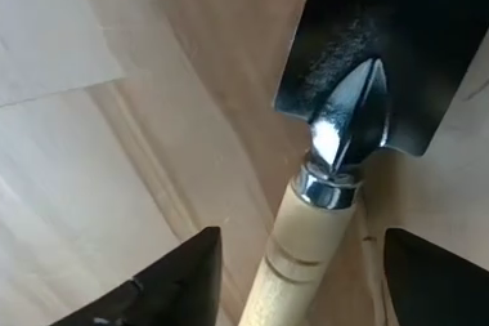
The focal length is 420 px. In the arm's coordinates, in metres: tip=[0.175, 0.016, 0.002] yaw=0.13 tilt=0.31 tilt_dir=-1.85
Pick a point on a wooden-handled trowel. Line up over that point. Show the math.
Wooden-handled trowel: at (402, 0)
Where the gripper would land: (305, 255)
Offset right in the image ≈ 0.013 m
Offset up in the image ≈ 0.064 m
Image right, in the arm's axes = (cos(yaw), sin(yaw)) = (cos(0.13), sin(0.13)) = (0.992, 0.130)
Image up, in the arm's axes = (-sin(yaw), cos(yaw)) = (-0.130, 0.992)
Move = offset right * image right + offset up * image up = 0.013 * (0.992, 0.130) + 0.064 * (-0.130, 0.992) = (0.005, 0.065) m
Target = tip + move = (0.175, 0.016) + (0.005, 0.065) = (0.180, 0.081) m
Length of the move = sqrt(0.005^2 + 0.065^2) = 0.065 m
Already lined up (within 0.02 m)? 0.065 >= 0.02, so no
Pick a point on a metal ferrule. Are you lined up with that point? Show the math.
Metal ferrule: at (324, 191)
Where the gripper would land: (305, 255)
Offset right in the image ≈ 0.003 m
Offset up in the image ≈ 0.025 m
Image right, in the arm's axes = (cos(yaw), sin(yaw)) = (cos(0.13), sin(0.13)) = (0.992, 0.130)
Image up, in the arm's axes = (-sin(yaw), cos(yaw)) = (-0.130, 0.992)
Move = offset right * image right + offset up * image up = 0.003 * (0.992, 0.130) + 0.025 * (-0.130, 0.992) = (0.000, 0.025) m
Target = tip + move = (0.175, 0.016) + (0.000, 0.025) = (0.175, 0.041) m
Length of the move = sqrt(0.000^2 + 0.025^2) = 0.025 m
Lined up (within 0.02 m)? 0.025 >= 0.02, so no
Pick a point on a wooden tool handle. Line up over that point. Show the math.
Wooden tool handle: at (308, 230)
Where the gripper would land: (305, 255)
Offset right in the image ≈ 0.001 m
Offset up in the image ≈ 0.014 m
Image right, in the arm's axes = (cos(yaw), sin(yaw)) = (cos(0.13), sin(0.13)) = (0.992, 0.130)
Image up, in the arm's axes = (-sin(yaw), cos(yaw)) = (-0.130, 0.992)
Move = offset right * image right + offset up * image up = 0.001 * (0.992, 0.130) + 0.014 * (-0.130, 0.992) = (-0.001, 0.014) m
Target = tip + move = (0.175, 0.016) + (-0.001, 0.014) = (0.174, 0.030) m
Length of the move = sqrt((-0.001)^2 + 0.014^2) = 0.014 m
Already lined up (within 0.02 m)? 0.014 < 0.02, so yes
